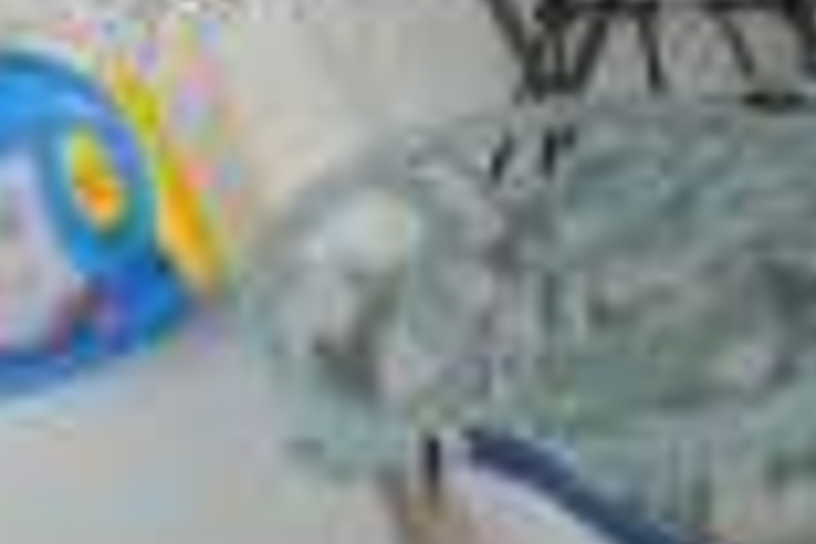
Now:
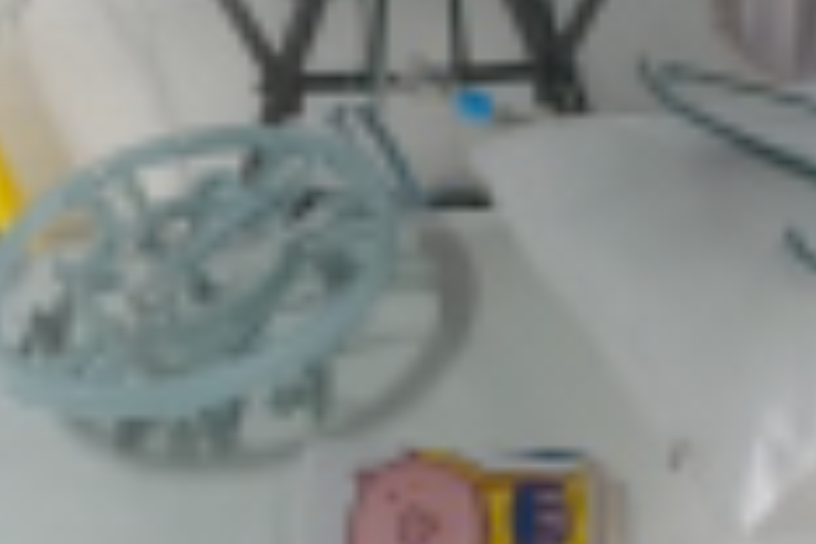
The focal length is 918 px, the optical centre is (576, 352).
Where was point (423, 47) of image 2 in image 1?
[705, 77]
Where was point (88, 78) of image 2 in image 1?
[294, 121]
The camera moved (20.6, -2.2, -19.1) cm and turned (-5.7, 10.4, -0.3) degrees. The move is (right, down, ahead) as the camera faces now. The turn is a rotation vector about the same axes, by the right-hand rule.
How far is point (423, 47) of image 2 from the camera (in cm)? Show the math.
In image 1: (705, 77)
Lens distortion: too large to triangulate
Depth by eye ≈ 144.2 cm
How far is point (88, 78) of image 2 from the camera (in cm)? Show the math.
In image 1: (294, 121)
Lens distortion: too large to triangulate
Depth by eye ≈ 164.7 cm
